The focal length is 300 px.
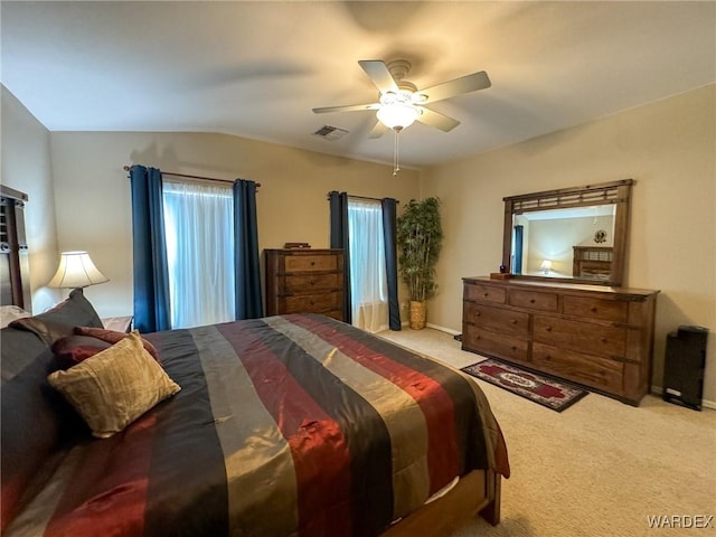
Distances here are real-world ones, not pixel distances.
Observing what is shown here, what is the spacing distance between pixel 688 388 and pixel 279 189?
171 inches

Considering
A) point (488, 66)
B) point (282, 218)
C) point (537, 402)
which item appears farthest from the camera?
point (282, 218)

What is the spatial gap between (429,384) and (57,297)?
334 centimetres

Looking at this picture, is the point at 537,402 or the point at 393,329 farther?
the point at 393,329

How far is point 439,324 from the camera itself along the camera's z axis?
480cm

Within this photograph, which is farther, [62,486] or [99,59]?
[99,59]

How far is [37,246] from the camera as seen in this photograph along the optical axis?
7.88 ft

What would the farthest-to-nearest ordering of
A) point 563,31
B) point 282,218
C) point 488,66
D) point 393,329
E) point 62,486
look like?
point 393,329 → point 282,218 → point 488,66 → point 563,31 → point 62,486

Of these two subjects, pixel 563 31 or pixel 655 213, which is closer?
pixel 563 31

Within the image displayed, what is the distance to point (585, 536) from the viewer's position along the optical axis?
141cm

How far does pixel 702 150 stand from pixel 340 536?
12.2ft

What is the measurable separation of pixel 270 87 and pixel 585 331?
3393mm

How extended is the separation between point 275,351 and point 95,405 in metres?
0.85

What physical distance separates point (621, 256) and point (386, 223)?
2.72 meters

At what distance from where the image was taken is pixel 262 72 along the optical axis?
2111mm

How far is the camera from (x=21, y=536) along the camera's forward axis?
0.66 m

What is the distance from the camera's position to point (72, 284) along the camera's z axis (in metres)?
2.27

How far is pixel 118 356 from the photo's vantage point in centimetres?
115

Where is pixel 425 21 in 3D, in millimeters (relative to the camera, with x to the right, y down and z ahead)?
(372, -1357, 1668)

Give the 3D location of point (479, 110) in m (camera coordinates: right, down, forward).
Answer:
(1.12, -1.46, 2.79)

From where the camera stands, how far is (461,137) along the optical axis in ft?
11.4

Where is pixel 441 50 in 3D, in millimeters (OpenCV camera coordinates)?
(529, -1380, 1923)

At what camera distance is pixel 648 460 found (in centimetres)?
188
